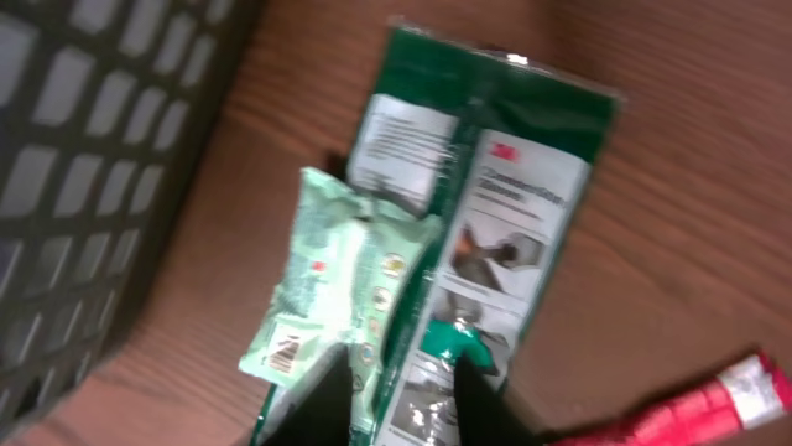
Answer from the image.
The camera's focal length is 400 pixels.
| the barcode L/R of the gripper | left |
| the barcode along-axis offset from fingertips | 10 centimetres |
